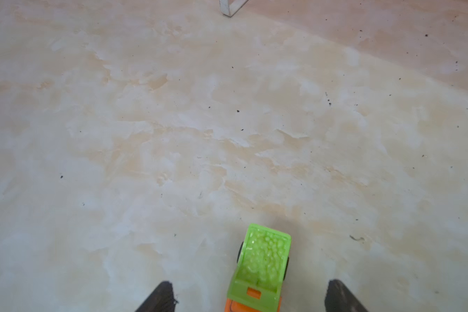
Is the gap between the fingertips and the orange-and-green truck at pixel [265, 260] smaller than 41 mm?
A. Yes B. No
A. Yes
